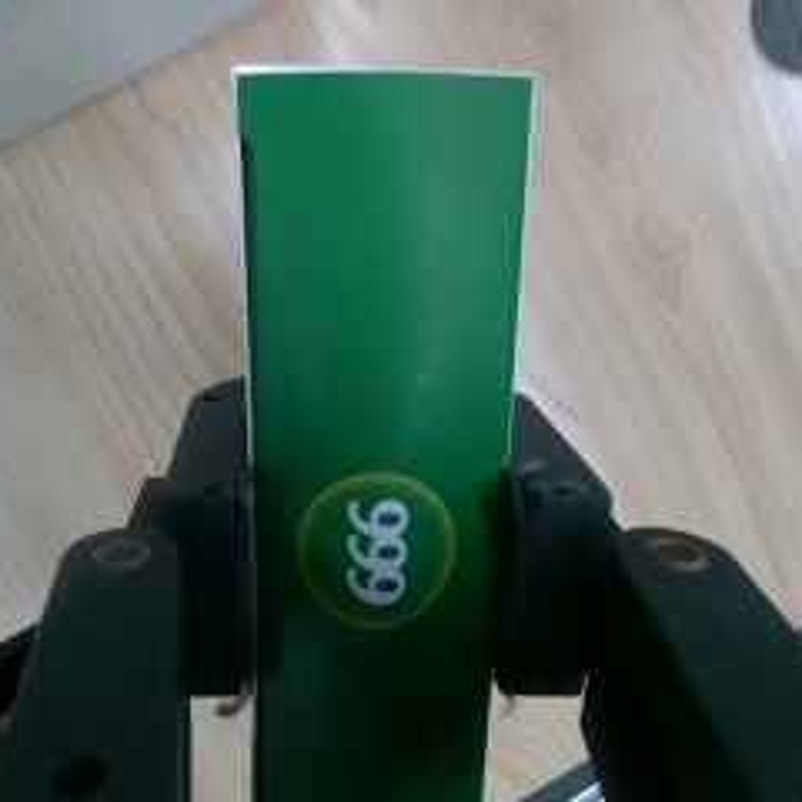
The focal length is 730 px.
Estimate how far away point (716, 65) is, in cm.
29.4
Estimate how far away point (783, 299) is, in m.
0.31
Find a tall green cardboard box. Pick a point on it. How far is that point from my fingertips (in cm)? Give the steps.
Where the fingertips would meet: pixel (353, 442), depth: about 11.2 cm
Tall green cardboard box: pixel (382, 152), depth: about 7.4 cm
Ahead = object depth - fingertip depth = 7.4 - 11.2 = -3.8 cm
Right of the fingertips: about 0.0 cm
Down from the fingertips: about -3.2 cm
Distance = sqrt(ahead^2 + right^2 + down^2) = sqrt((-3.8)^2 + 0.0^2 + (-3.2)^2) = 5.0 cm
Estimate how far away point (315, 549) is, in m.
0.08
